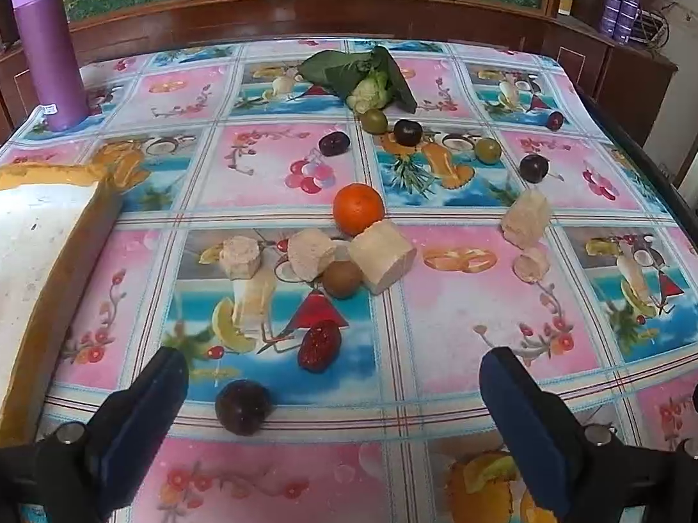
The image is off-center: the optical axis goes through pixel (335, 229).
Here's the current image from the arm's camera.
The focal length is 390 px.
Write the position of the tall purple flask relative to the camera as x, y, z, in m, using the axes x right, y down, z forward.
(-0.326, -0.228, 0.321)
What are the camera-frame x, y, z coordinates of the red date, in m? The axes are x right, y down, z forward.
(-0.008, 0.053, 0.196)
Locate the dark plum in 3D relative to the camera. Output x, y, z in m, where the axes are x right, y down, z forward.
(-0.041, 0.076, 0.166)
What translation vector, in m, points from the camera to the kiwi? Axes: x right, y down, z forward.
(0.006, 0.020, 0.222)
